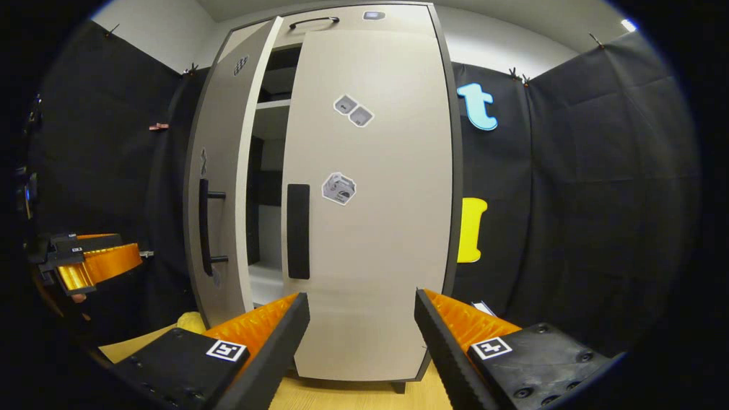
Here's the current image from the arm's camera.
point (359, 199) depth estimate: 11.7 inches
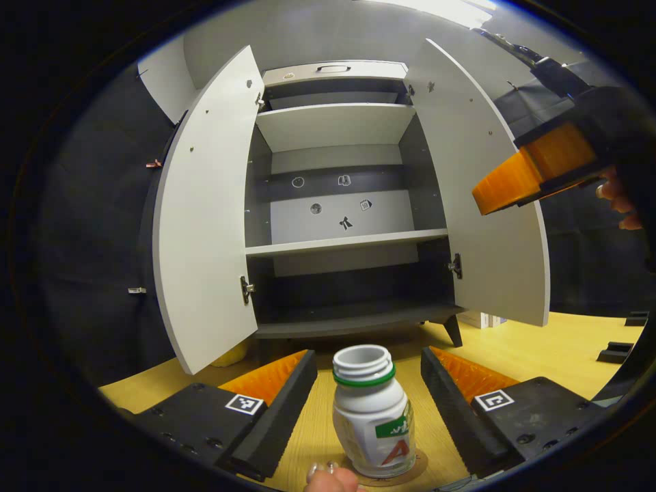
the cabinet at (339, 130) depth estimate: 25.6 inches
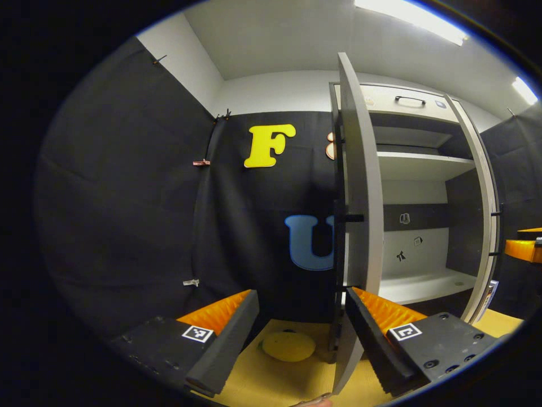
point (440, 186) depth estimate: 20.1 inches
